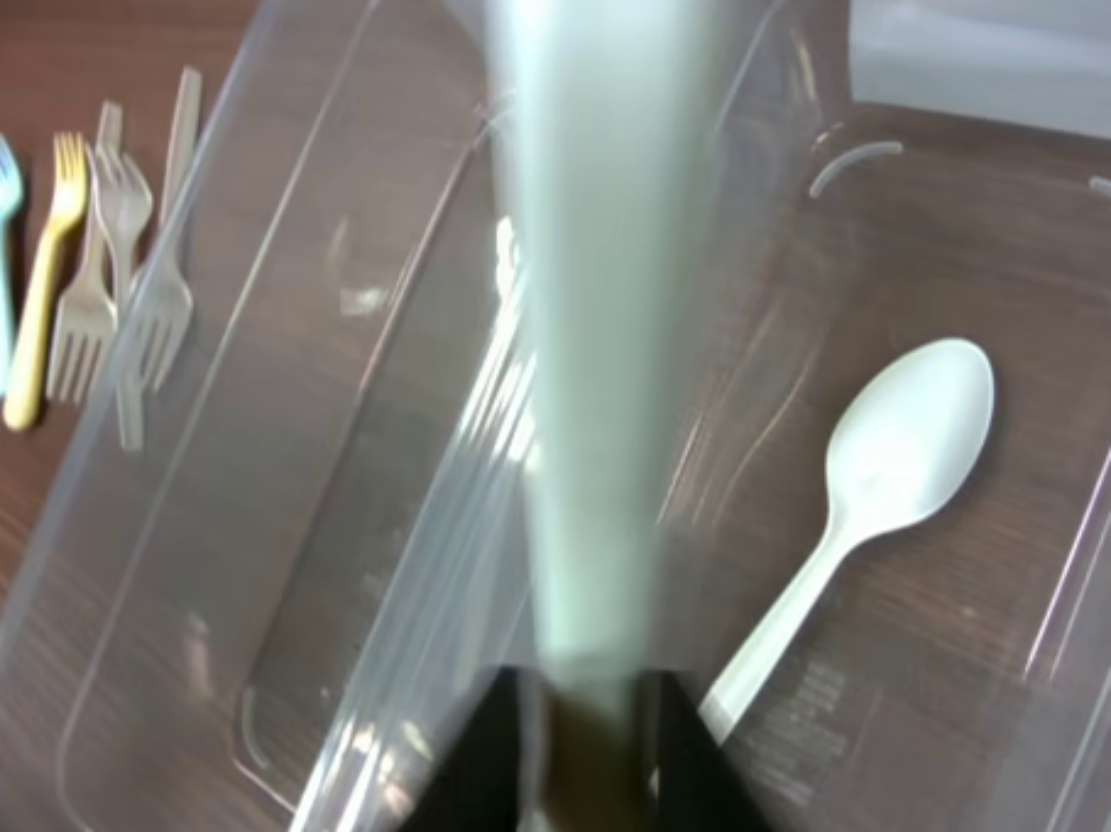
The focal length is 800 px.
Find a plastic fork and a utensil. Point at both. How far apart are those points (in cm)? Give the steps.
Plastic fork: at (3, 179), depth ~ 44.5 cm
Utensil: at (69, 196), depth ~ 41.9 cm
Offset across the image ~ 5.7 cm
Depth offset = 44.5 - 41.9 = 2.6 cm
Distance = sqrt(offset across the image**2 + depth offset**2) = sqrt(5.7**2 + 2.6**2) = 6.3 cm
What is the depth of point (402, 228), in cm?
32.6
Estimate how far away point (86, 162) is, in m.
0.42
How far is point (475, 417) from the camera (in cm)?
29.5
